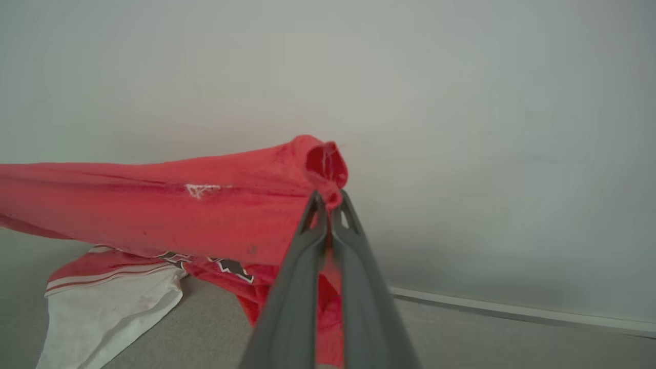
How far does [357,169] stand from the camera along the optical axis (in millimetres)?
300

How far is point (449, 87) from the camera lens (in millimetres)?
218

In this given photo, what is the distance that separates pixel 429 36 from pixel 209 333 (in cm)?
33.1

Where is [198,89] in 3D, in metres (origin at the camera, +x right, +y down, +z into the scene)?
(-0.140, -0.101, 0.271)

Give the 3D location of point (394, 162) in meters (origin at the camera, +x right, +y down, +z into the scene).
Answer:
(0.077, -0.022, 0.281)

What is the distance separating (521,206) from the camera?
0.284 meters

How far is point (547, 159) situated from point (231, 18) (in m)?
0.329

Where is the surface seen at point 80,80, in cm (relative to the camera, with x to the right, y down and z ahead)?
(-30.5, -12.6, 29.7)

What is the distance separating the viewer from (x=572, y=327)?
0.240 metres

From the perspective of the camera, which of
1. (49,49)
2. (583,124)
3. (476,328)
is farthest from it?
(49,49)

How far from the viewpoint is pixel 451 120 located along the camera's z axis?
237 millimetres

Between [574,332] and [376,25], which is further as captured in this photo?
[574,332]

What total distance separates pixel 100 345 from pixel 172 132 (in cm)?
24.3

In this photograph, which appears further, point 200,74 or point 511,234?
point 511,234

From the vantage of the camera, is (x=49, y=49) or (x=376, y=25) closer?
(x=376, y=25)

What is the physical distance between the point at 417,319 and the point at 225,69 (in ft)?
1.070

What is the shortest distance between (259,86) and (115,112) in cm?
21.8

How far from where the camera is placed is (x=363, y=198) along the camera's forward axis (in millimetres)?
329

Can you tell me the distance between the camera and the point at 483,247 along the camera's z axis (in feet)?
1.123

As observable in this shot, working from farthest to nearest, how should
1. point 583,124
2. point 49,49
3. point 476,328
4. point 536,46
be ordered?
point 49,49
point 476,328
point 583,124
point 536,46

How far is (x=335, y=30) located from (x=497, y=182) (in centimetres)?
23.0

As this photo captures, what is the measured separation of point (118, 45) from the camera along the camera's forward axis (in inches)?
10.12

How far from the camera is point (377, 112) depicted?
0.247 metres
